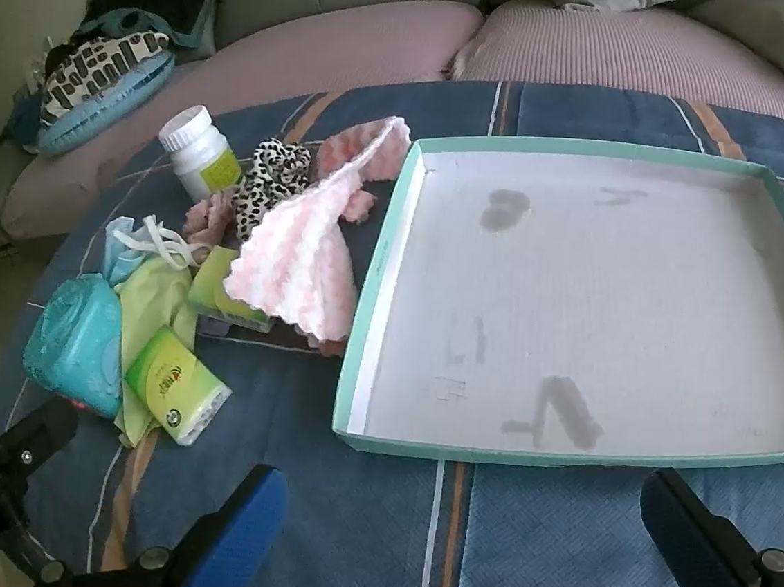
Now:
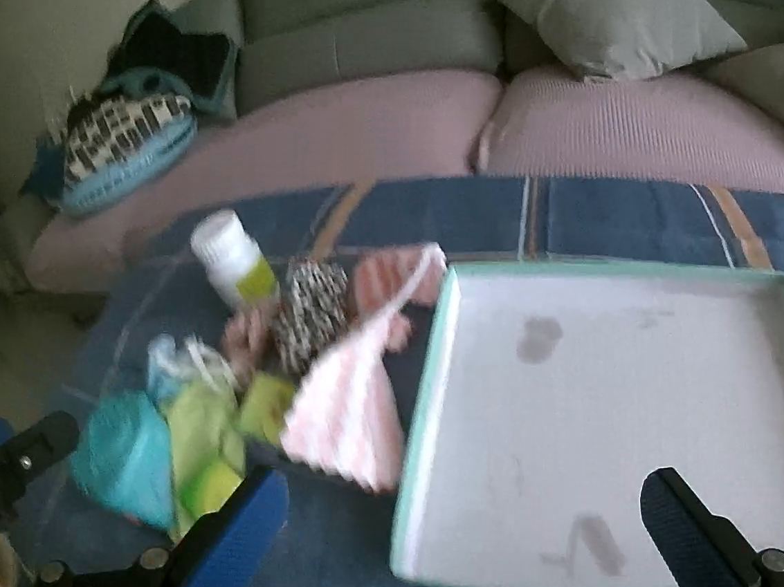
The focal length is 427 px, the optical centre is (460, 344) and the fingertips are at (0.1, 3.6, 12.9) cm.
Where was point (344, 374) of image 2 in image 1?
[296, 226]
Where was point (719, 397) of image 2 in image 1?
[696, 275]
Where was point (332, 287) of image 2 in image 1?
[294, 161]
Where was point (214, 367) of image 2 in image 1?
[172, 244]
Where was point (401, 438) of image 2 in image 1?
[354, 298]
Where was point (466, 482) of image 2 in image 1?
[422, 341]
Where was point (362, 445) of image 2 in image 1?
[310, 295]
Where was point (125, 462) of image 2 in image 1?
[72, 336]
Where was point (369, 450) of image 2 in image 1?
[318, 300]
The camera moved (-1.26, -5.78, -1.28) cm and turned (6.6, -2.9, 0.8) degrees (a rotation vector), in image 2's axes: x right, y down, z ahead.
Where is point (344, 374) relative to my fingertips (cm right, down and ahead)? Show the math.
Match in image 1: (296, 226)
Lens distortion: too large to triangulate
Estimated depth: about 24.7 cm
Right of the camera: about -6.9 cm
Down from the camera: about 1.8 cm
Offset = (right, down, depth) - fingertips = (-6.9, 1.8, 24.7) - (0.1, 3.6, 12.9) = (-7.0, -1.8, 11.8) cm
If I closed now, would that point be between the fingertips? no
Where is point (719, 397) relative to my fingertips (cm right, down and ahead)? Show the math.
Match in image 1: (696, 275)
Lens distortion: too large to triangulate
Estimated depth: about 25.5 cm
Right of the camera: about 17.9 cm
Down from the camera: about 3.7 cm
Offset = (right, down, depth) - fingertips = (17.9, 3.7, 25.5) - (0.1, 3.6, 12.9) = (17.8, 0.1, 12.6) cm
If I closed now, would that point be between the fingertips? no
